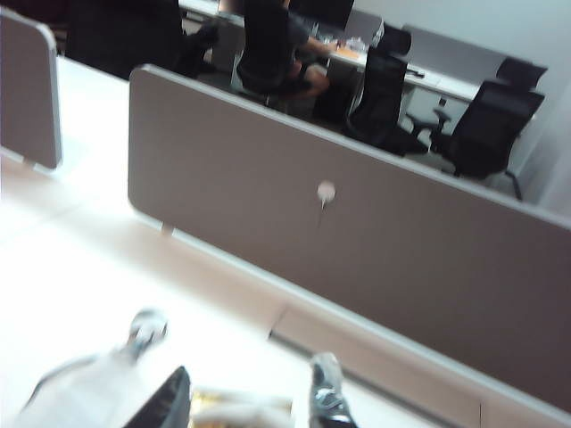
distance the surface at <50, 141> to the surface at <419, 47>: 127.5 inches
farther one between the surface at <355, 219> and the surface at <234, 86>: the surface at <234, 86>
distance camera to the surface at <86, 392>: 21.6 inches
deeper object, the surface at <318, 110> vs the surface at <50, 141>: the surface at <318, 110>
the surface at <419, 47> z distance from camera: 134.6 inches
